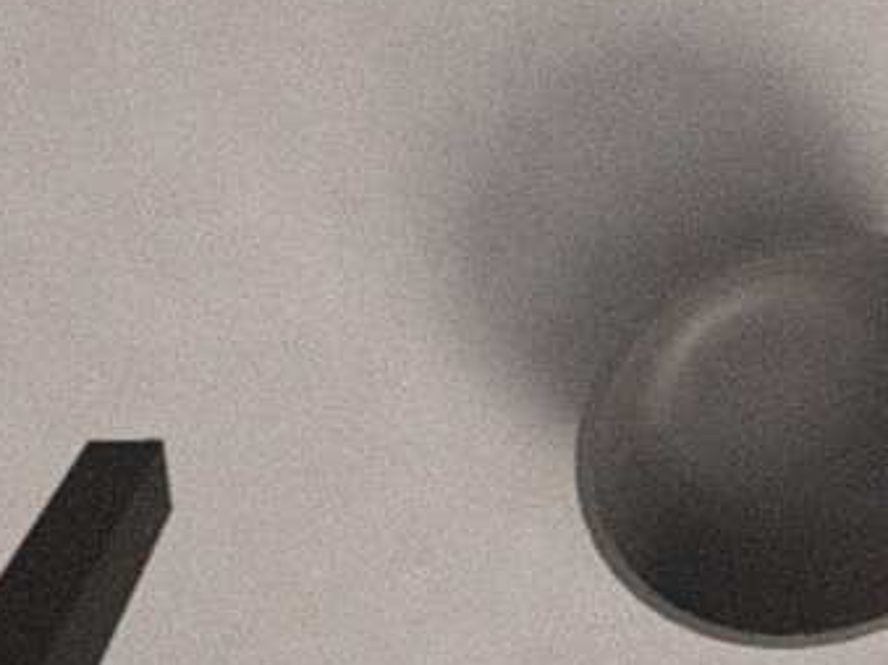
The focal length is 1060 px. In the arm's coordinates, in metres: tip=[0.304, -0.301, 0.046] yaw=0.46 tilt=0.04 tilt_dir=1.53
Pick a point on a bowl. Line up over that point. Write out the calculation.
Bowl: at (805, 438)
Spot straight below the gripper: (545, 259)
Error right in the image ≈ 0.049 m
Error up in the image ≈ -0.036 m
Image right, in the arm's axes = (cos(yaw), sin(yaw)) = (cos(0.46), sin(0.46)) = (0.896, 0.444)
Image up, in the arm's axes = (-sin(yaw), cos(yaw)) = (-0.444, 0.896)
Move = error right · image right + error up · image up = 0.049 · (0.896, 0.444) + (-0.036) · (-0.444, 0.896) = (0.060, -0.010) m
New position = tip + move = (0.304, -0.301) + (0.060, -0.010) = (0.364, -0.311) m
Length of the move = √(0.060² + (-0.010)²) = 0.061 m
Lined up to begin with (within 0.02 m)? 0.061 ≥ 0.02, so no
